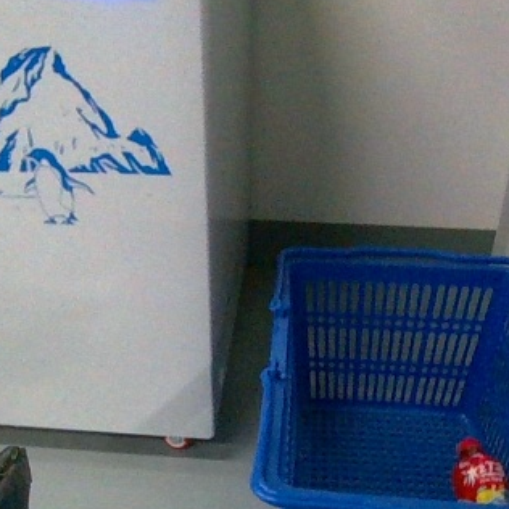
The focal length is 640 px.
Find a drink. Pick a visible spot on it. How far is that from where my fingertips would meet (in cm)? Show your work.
Where the fingertips would meet: pixel (286, 472), depth ≈ 10.0 cm
Drink: pixel (479, 474), depth ≈ 76.9 cm
Forward = object depth - fingertip depth = 76.9 - 10.0 = 66.9 cm
Right of the fingertips ≈ 28.5 cm
Down from the fingertips ≈ 15.3 cm
Distance = sqrt(forward^2 + right^2 + down^2) = sqrt(66.9^2 + 28.5^2 + 15.3^2) = 74.3 cm
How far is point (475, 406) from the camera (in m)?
0.917
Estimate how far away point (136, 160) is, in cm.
64.9
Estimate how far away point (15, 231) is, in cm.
69.2
